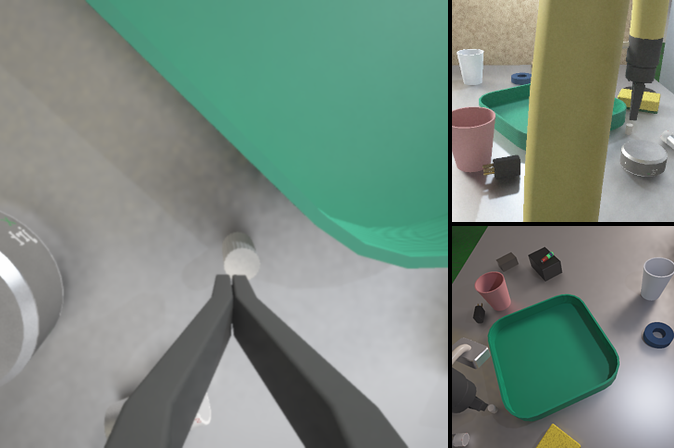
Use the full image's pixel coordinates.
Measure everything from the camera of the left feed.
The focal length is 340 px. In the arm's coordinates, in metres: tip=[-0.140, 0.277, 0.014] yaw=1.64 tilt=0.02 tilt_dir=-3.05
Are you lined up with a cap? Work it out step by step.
Cap: at (240, 255)
Spot straight below the gripper: (227, 274)
Gap right in the picture ~ 0.005 m
Gap up in the picture ~ 0.010 m
Picture right, in the arm's axes = (cos(yaw), sin(yaw)) = (cos(1.64), sin(1.64)) = (-0.069, 0.998)
Picture up, in the arm's axes = (-sin(yaw), cos(yaw)) = (-0.998, -0.069)
Move = gap right * picture right + gap up * picture up = 0.005 * (-0.069, 0.998) + 0.010 * (-0.998, -0.069) = (-0.010, 0.004) m
New position = tip + move = (-0.140, 0.277) + (-0.010, 0.004) = (-0.150, 0.281) m
Length of the move = sqrt((-0.010)**2 + 0.004**2) = 0.011 m
Lined up (within 0.02 m)? 0.011 < 0.02, so yes
